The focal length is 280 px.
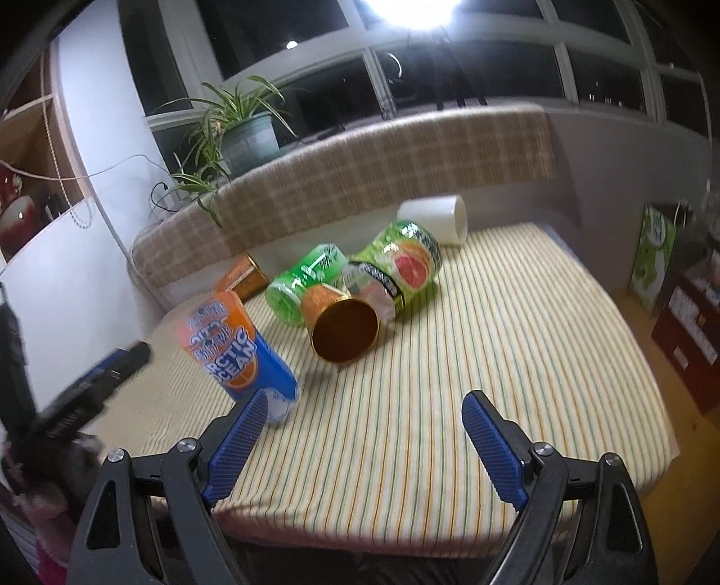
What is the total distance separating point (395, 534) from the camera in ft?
0.49

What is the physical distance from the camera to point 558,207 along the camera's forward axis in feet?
1.30

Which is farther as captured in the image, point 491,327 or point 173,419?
point 173,419

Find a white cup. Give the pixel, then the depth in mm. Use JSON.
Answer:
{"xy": [434, 218], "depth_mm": 369}

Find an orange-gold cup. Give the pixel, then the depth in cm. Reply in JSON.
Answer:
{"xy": [342, 322], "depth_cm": 29.7}

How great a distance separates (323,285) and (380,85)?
105.5 cm

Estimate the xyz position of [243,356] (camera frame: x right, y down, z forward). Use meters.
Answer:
(-0.094, 0.037, 0.207)

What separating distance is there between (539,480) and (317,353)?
0.767 ft

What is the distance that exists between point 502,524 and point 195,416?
347mm

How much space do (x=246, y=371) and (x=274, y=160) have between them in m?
0.37

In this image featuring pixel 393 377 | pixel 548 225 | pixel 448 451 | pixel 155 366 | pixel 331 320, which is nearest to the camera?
pixel 448 451

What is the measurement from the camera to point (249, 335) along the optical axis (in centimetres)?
21.4

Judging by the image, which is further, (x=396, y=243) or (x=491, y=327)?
(x=396, y=243)

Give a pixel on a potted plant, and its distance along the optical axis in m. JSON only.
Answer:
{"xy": [243, 135], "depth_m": 0.467}

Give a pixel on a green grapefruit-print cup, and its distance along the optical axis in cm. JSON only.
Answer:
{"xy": [401, 263], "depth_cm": 28.3}

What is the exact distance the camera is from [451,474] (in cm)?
17.2

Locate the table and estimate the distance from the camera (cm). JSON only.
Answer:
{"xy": [518, 338], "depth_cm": 24.2}

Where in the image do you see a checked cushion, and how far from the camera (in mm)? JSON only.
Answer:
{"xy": [383, 158], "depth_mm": 382}

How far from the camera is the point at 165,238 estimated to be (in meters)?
0.49

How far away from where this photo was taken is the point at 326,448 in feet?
0.72

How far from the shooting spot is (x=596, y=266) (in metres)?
0.46

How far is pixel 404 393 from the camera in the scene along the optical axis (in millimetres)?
242

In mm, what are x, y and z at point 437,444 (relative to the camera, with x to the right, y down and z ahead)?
(60, 106, 195)
